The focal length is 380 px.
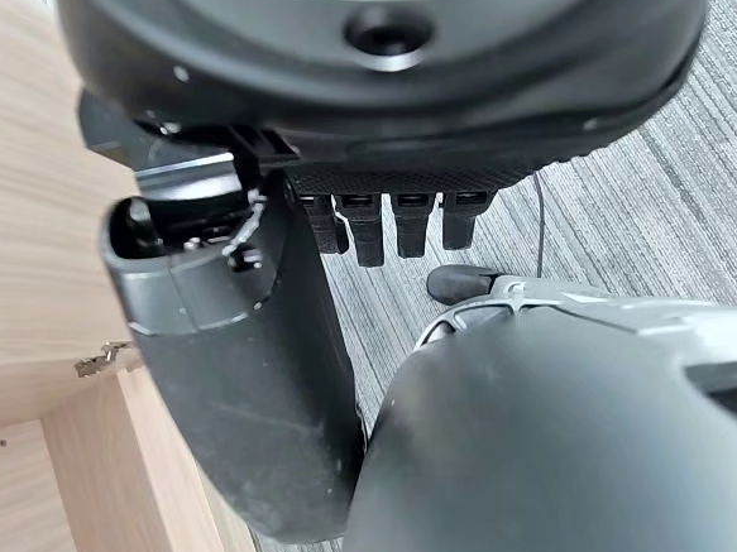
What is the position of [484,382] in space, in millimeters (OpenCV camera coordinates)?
(32, 30, 104)

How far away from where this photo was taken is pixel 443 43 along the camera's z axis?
0.145ft

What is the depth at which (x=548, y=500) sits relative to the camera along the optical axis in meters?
0.06

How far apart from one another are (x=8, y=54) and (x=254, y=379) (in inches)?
12.94

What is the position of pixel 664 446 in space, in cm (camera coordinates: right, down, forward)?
(4.7, 2.7, 5.9)

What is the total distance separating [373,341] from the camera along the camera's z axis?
0.65 metres

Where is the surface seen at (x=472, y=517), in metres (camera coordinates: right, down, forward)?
(0.017, 0.040, 0.062)

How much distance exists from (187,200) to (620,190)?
64.0 centimetres

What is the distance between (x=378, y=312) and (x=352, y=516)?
559mm

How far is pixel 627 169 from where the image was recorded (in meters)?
0.55

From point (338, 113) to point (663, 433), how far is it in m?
0.07

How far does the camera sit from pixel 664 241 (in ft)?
1.74

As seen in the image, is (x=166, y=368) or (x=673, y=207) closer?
(x=166, y=368)

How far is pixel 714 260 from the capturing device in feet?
1.67

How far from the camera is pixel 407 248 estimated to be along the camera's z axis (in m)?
0.17

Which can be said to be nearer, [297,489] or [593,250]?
[297,489]

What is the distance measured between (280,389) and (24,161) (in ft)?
1.21

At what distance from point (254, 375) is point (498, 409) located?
2.12 inches

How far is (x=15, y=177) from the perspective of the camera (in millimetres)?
313

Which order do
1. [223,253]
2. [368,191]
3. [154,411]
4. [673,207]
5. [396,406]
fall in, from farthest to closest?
[154,411] → [673,207] → [396,406] → [368,191] → [223,253]

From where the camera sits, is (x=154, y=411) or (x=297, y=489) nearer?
(x=297, y=489)

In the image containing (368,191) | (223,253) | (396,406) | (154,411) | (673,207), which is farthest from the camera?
(154,411)

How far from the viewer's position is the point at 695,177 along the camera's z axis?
1.726 ft
